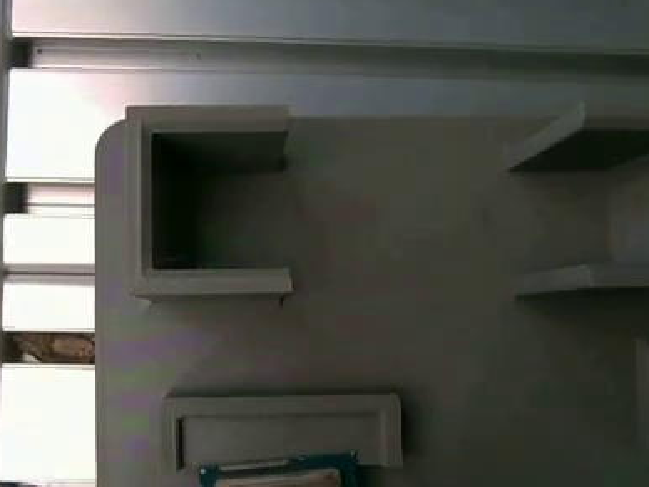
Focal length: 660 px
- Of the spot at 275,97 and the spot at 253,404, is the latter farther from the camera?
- No.
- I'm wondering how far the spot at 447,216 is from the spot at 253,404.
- 0.070 meters.
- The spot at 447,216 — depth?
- 0.177 meters.
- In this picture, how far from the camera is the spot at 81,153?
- 0.174 meters.
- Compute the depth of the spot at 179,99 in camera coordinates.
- 0.179 meters.
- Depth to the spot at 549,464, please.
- 0.175 meters.
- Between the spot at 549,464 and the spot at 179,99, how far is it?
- 0.137 meters.
